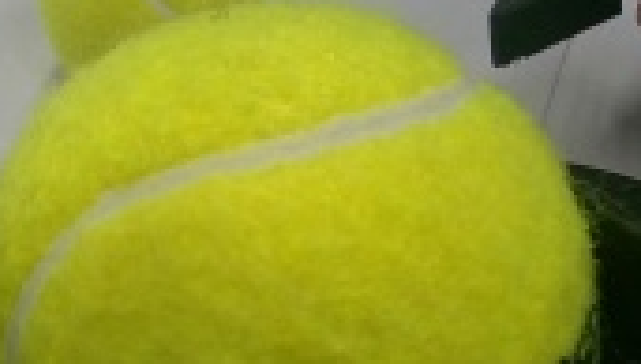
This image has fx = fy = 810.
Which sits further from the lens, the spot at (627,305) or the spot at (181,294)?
The spot at (627,305)
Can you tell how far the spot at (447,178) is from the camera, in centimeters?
Roughly 7.6 centimeters
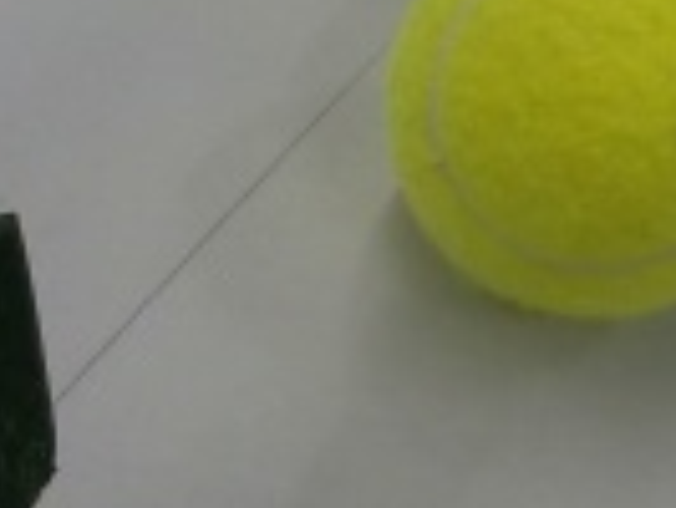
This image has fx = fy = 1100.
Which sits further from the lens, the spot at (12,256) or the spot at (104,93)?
The spot at (104,93)
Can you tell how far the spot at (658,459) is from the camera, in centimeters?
Roughly 17.7 centimeters
